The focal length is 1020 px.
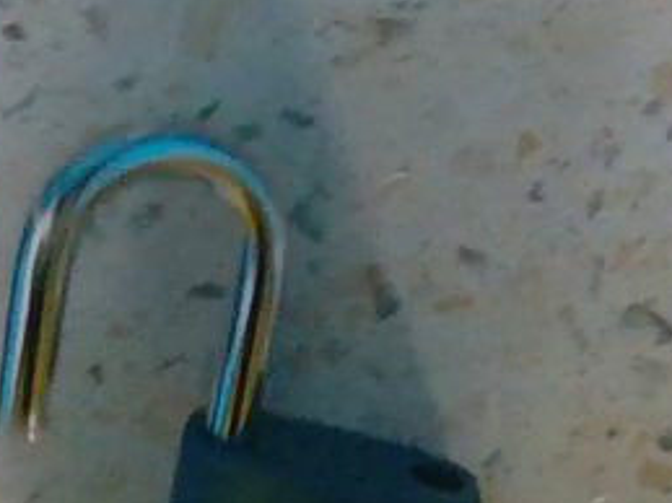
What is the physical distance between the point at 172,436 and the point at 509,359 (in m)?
0.030

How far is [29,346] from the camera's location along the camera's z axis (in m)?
0.088

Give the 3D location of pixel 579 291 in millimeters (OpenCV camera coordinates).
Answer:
(20, 3, 83)

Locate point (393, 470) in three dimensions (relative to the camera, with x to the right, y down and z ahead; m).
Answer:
(0.005, 0.018, 0.082)

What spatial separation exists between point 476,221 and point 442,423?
18 mm

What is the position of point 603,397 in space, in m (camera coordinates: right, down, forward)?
(0.022, 0.012, 0.085)

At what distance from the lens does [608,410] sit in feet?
0.280

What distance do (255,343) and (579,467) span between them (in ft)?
0.097

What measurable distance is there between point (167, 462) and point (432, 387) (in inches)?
0.97

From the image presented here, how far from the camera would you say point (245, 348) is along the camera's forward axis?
0.275 feet

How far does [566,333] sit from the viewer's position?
0.084 metres

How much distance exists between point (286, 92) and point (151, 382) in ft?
0.092

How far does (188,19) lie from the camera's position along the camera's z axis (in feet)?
0.265

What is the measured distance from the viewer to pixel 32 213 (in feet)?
0.281

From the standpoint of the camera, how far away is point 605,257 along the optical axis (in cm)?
8.2

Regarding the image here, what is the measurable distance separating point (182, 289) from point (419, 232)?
2.0cm

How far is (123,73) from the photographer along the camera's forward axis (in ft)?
0.270

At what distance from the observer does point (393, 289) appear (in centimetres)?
8.4
